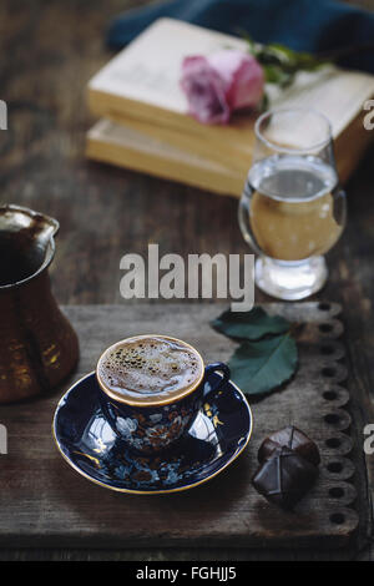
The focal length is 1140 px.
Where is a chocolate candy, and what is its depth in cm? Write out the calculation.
Location: (286, 466)
Opposite edges: (277, 504), (297, 428)
Span in the image = √((297 − 277)² + (504 − 428)²) = 79 px
Physical span ≈ 4.2 cm
Distance = focal length × physical span / span in the image = 1140 × 4.2 / 79 = 60.6 cm
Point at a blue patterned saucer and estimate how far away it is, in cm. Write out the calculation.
Location: (157, 468)
Opposite edges: (55, 440), (247, 443)
Span in the image = √((247 − 55)² + (443 − 440)²) = 192 px
Physical span ≈ 10.8 cm
Distance = focal length × physical span / span in the image = 1140 × 10.8 / 192 = 64.1 cm
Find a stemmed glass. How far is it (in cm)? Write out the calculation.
Location: (292, 203)
Opposite edges: (289, 298), (294, 109)
Span in the image = √((294 − 289)² + (298 − 109)²) = 189 px
Physical span ≈ 12.7 cm
Distance = focal length × physical span / span in the image = 1140 × 12.7 / 189 = 76.6 cm
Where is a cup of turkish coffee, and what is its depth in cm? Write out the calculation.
Location: (155, 389)
Opposite edges: (104, 413), (222, 363)
Span in the image = √((222 − 104)² + (413 − 363)²) = 128 px
Physical span ≈ 7.0 cm
Distance = focal length × physical span / span in the image = 1140 × 7.0 / 128 = 62.3 cm
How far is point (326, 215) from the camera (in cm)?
76.0
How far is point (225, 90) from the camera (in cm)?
84.8
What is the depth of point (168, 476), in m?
0.629
